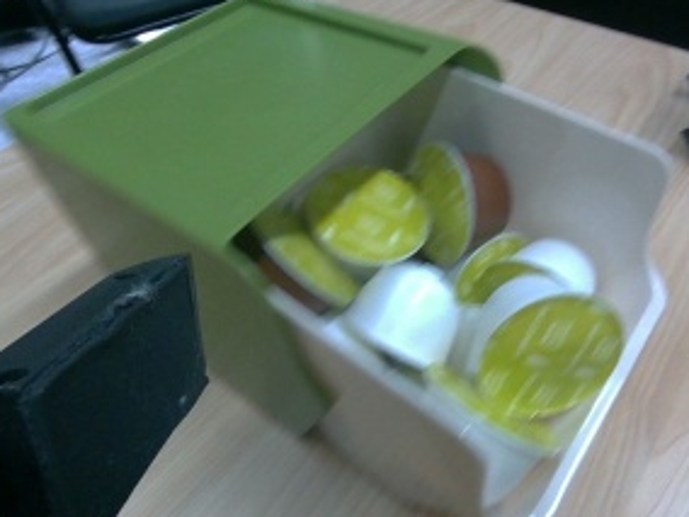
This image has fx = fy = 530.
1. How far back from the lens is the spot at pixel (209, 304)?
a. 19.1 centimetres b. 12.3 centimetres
a
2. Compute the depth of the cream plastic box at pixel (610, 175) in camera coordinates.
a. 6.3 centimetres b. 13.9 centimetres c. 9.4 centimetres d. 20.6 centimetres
d
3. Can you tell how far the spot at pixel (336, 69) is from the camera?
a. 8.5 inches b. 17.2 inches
a
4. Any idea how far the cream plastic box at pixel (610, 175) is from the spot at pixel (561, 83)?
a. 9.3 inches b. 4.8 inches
a
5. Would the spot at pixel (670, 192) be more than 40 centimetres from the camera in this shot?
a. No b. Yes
a
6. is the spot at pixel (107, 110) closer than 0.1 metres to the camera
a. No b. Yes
a
